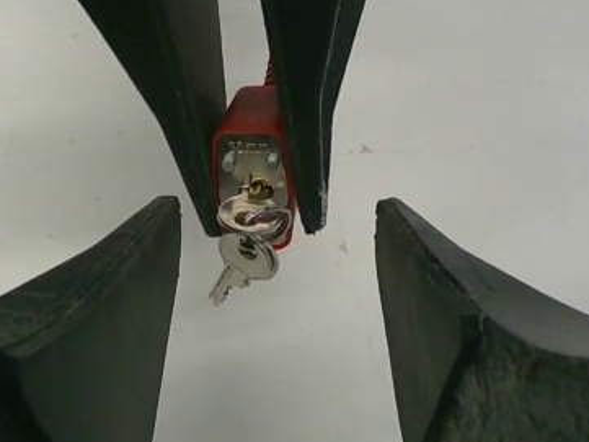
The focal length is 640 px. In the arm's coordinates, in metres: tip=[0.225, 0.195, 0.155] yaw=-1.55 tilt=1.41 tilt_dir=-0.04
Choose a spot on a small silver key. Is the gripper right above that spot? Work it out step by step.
Small silver key: pixel (250, 258)
Where the gripper would land: (275, 215)
Offset right in the picture ≈ -0.003 m
Offset up in the picture ≈ -0.008 m
Picture right, in the arm's axes = (cos(yaw), sin(yaw)) = (cos(-1.55), sin(-1.55)) = (0.021, -1.000)
Picture up, in the arm's axes = (-sin(yaw), cos(yaw)) = (1.000, 0.021)
Move = offset right * picture right + offset up * picture up = -0.003 * (0.021, -1.000) + (-0.008) * (1.000, 0.021) = (-0.008, 0.003) m
New position = tip + move = (0.225, 0.195) + (-0.008, 0.003) = (0.217, 0.198) m
Distance to move = sqrt((-0.008)^2 + 0.003^2) = 0.009 m
Lined up (within 0.02 m)? 0.009 < 0.02, so yes
